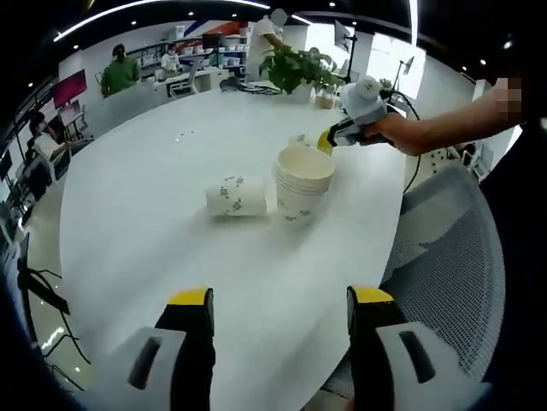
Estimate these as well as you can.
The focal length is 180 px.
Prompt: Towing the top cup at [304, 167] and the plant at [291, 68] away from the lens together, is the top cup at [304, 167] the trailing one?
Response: Yes.

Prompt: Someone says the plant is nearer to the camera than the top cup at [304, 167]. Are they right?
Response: No.

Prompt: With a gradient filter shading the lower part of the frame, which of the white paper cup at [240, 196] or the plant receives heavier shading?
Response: The white paper cup.

